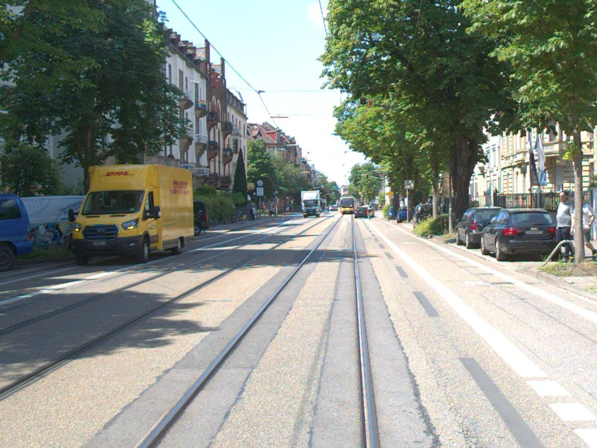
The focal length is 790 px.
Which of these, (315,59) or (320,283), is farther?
(315,59)

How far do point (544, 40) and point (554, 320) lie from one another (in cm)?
758

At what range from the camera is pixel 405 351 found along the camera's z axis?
26.7 feet

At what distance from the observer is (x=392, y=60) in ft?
120

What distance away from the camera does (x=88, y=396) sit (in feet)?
21.7

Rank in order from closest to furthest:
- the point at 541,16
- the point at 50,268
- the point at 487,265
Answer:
the point at 541,16 → the point at 487,265 → the point at 50,268

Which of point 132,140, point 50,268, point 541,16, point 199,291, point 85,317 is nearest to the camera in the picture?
point 85,317

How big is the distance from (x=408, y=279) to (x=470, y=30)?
19.2 ft

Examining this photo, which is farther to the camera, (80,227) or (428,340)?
(80,227)

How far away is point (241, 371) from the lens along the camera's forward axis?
296 inches

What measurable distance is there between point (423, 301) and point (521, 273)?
6159 millimetres

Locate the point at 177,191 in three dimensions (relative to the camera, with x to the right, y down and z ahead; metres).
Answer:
(-4.01, -1.04, 26.64)

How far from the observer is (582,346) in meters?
8.19

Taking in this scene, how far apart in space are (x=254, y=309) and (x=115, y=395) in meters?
5.24

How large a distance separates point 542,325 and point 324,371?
3.71 m

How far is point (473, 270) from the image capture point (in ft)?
60.6

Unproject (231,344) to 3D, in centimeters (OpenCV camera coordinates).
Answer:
(-75, 129, 899)

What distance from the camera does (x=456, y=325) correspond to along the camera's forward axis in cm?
979

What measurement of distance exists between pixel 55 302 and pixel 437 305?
6.31 m

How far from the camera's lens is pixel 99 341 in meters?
9.46

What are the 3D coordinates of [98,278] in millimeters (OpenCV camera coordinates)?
(-4398, 1146, 17958)

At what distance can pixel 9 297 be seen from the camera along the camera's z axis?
14758 millimetres

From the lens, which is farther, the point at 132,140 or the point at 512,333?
the point at 132,140
